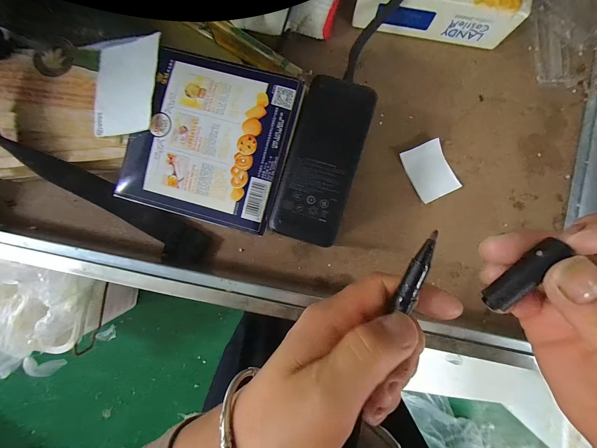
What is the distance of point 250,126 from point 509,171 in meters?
0.242

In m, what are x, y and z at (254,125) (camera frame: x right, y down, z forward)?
(-0.033, -0.075, 0.193)

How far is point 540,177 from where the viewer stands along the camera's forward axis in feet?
0.786

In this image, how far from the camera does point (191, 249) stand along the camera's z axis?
24.1 cm

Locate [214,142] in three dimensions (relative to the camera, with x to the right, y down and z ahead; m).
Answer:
(-0.064, -0.063, 0.195)

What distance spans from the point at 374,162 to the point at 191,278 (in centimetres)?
19.4

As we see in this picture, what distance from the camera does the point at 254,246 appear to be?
0.246 meters

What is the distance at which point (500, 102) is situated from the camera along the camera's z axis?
0.801 feet

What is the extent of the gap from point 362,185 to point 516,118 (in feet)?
0.525

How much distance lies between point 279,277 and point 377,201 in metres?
0.118

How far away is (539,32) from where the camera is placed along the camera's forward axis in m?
0.238

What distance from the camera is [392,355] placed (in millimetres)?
115

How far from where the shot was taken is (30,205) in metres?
0.244

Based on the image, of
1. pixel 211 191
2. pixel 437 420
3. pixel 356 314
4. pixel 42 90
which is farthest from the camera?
pixel 437 420

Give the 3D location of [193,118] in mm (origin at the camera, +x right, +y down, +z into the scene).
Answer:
(-80, -81, 196)

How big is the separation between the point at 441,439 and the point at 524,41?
139.1cm

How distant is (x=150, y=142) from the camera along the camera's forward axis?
0.199 meters

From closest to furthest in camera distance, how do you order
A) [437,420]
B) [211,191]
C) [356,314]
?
[356,314] → [211,191] → [437,420]

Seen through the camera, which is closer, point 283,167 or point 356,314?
point 356,314

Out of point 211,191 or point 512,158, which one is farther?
point 512,158

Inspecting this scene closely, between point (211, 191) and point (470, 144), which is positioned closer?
point (211, 191)

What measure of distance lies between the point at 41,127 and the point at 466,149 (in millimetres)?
381

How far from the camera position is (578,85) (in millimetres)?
240
